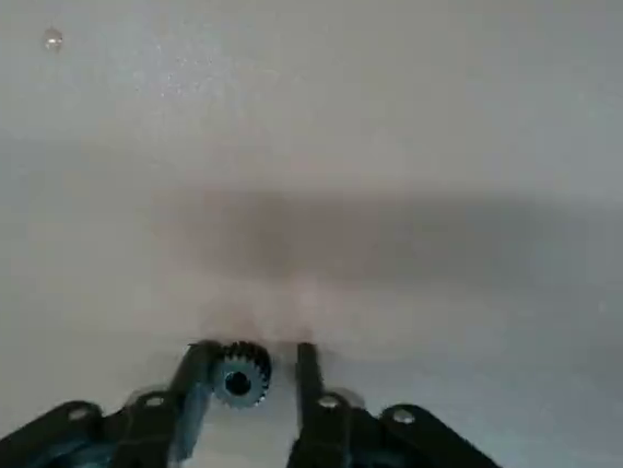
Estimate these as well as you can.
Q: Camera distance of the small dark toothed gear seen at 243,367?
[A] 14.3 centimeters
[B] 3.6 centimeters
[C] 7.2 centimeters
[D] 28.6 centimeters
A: [A] 14.3 centimeters
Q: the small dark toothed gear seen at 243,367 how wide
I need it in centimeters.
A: 1.9 centimeters
